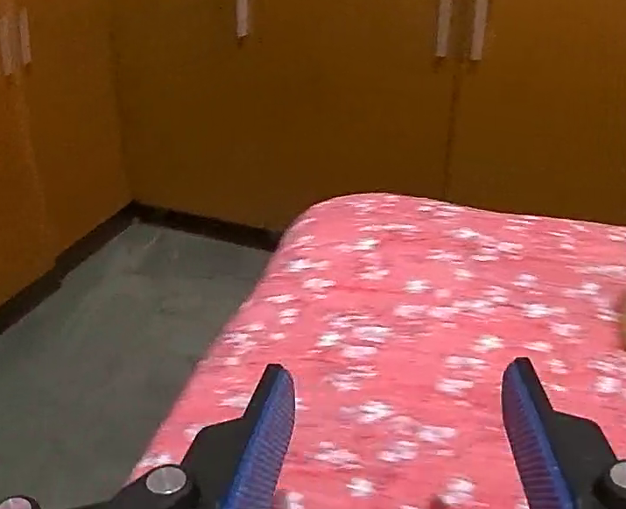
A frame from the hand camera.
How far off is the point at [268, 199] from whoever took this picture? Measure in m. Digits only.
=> 1.139
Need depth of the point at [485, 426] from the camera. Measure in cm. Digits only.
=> 20.5
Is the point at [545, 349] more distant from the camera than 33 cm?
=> no
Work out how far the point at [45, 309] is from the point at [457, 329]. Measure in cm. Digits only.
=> 105.9
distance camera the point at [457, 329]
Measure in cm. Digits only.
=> 25.3
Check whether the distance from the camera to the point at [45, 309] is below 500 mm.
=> no
